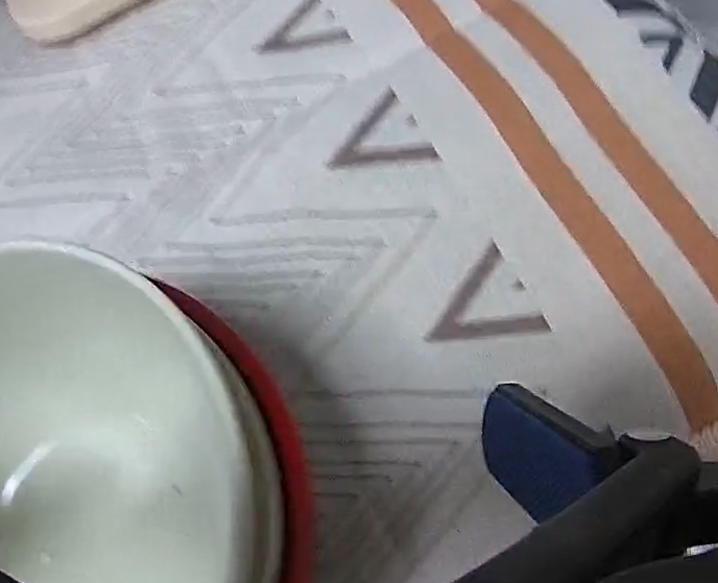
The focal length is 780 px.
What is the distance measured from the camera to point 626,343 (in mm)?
255

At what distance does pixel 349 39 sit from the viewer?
33.0cm

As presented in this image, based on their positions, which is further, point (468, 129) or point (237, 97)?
point (237, 97)

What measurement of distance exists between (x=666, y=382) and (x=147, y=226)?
20.9 cm

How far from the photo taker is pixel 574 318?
26.2 centimetres

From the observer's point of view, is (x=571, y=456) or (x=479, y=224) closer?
(x=571, y=456)

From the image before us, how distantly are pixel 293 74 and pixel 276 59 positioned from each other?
0.014m

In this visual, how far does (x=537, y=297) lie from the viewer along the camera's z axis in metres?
0.267

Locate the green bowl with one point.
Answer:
[90, 379]

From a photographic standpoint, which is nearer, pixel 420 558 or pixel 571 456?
pixel 571 456

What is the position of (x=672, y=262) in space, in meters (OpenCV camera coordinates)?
(0.112, -0.008, 0.262)

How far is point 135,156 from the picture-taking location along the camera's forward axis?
1.071 feet

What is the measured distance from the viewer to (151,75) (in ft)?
1.132

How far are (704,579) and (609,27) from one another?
0.281m

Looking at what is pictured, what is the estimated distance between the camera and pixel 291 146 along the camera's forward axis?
0.311 meters

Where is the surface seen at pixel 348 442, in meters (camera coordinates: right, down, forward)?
(-0.003, 0.051, 0.259)

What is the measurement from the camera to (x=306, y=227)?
0.295m

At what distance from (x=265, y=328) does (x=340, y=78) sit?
0.374 feet
